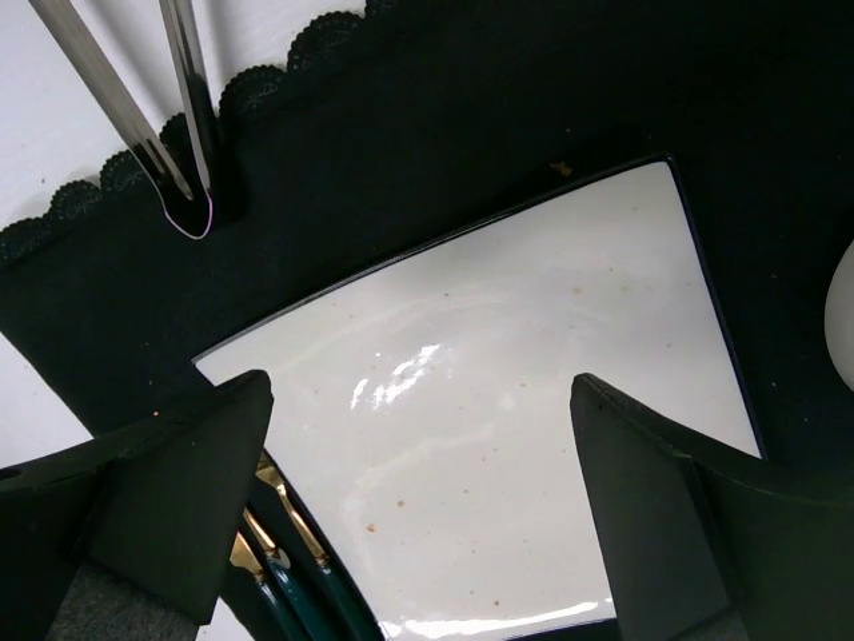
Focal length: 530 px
The straight-line distance between the gripper tips and the plate at (x=419, y=437) is 102 mm.
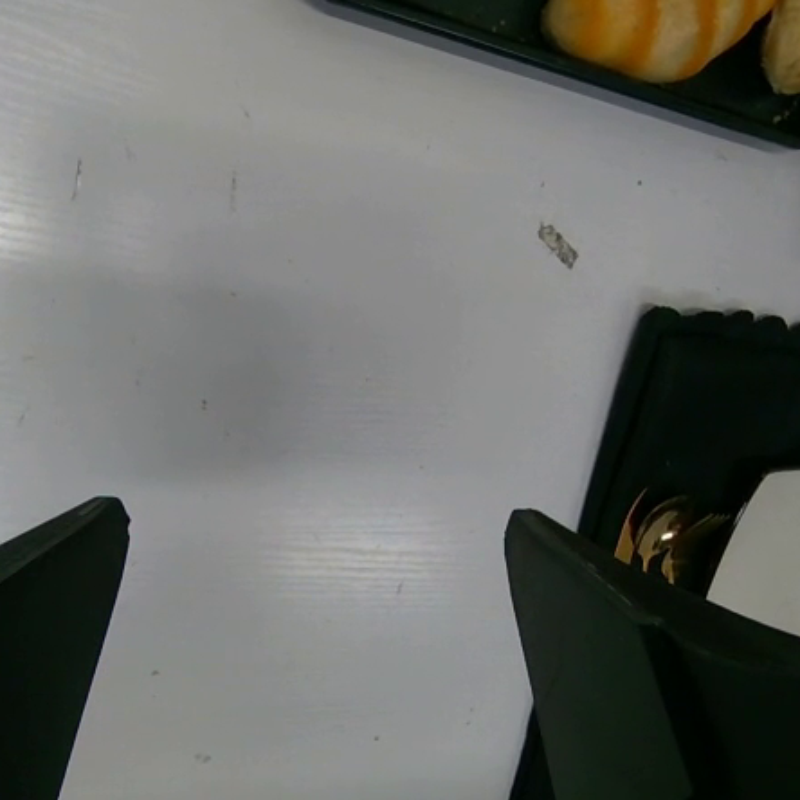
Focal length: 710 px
The straight-line distance between the gripper tips and the bread at (x=654, y=40) is 307 mm.
